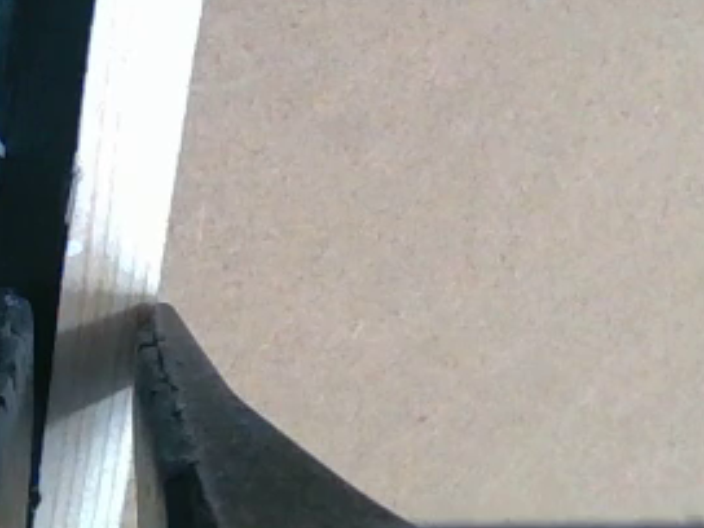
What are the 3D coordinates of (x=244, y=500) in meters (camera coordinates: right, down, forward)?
(-0.008, 0.017, 0.082)

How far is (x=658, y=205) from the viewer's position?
226 mm

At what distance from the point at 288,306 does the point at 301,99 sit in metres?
0.035

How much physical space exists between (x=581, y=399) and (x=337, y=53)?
10.7 cm

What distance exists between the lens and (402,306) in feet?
0.639

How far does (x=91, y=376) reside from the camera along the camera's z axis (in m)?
0.150

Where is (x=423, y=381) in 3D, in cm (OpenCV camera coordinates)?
(1.1, 2.0, 20.7)

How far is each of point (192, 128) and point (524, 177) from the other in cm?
6.9

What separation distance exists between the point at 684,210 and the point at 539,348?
3.9 cm

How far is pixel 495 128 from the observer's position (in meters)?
0.189

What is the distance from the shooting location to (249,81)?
154mm

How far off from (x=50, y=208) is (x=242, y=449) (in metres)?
0.066

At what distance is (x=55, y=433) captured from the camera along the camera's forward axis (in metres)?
0.151

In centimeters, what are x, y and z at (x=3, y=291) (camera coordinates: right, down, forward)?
(-4.4, 0.4, 13.8)

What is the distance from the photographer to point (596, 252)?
0.725 feet

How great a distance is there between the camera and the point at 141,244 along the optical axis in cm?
14.6

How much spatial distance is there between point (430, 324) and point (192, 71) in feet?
0.238

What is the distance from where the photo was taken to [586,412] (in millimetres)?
243
